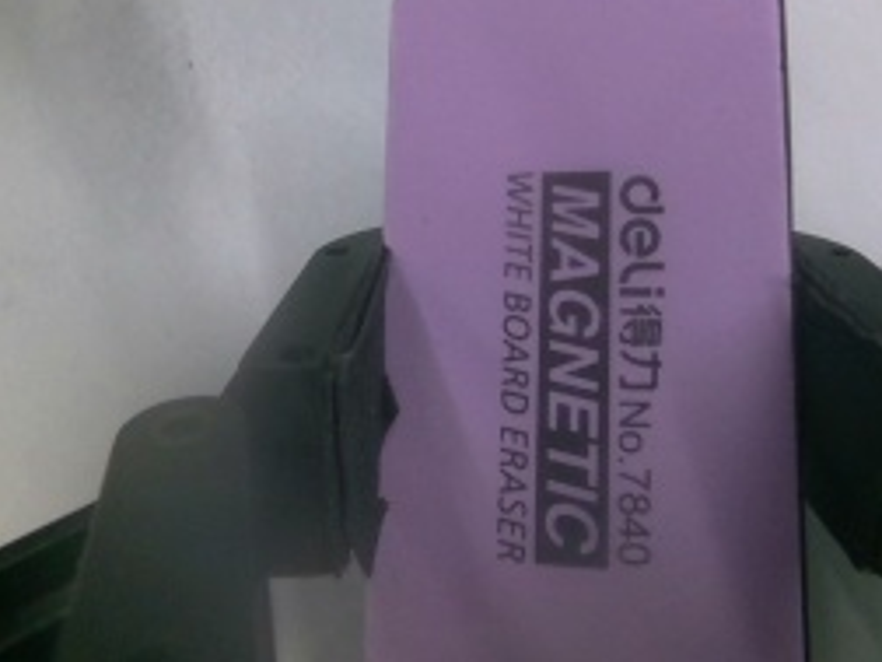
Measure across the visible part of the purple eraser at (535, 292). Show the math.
True span ≈ 4.2 cm
Endpoints: (390, 292), (789, 292)
Span in the image = 789 - 390 = 399 px
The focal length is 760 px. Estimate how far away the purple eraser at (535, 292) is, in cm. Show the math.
Distance = focal length × true span / span in the image = 760 × 4.2 / 399 = 8.0 cm
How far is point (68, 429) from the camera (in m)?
0.123
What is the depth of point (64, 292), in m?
0.136
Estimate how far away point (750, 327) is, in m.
0.076
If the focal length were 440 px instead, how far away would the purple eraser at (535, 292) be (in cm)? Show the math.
Distance = focal length × true span / span in the image = 440 × 4.2 / 399 = 4.6 cm
